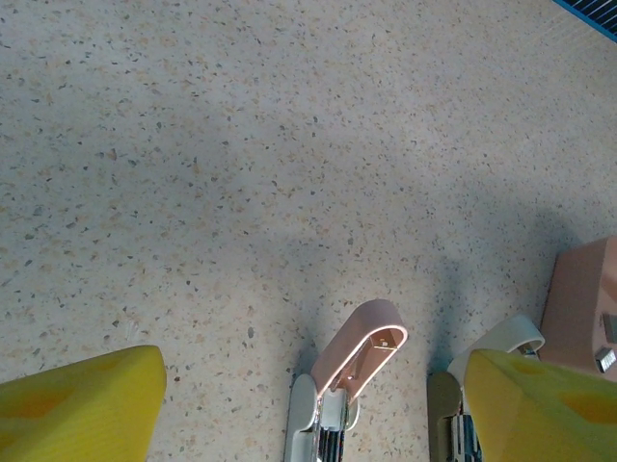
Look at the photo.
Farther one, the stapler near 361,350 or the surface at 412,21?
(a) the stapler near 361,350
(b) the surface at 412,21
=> b
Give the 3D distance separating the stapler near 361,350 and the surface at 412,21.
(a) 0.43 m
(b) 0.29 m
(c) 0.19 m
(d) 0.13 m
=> b
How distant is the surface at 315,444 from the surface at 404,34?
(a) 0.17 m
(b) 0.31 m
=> b
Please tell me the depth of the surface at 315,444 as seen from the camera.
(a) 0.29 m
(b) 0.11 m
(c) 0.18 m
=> c
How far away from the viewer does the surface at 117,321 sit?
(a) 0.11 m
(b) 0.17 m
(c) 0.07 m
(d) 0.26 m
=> b
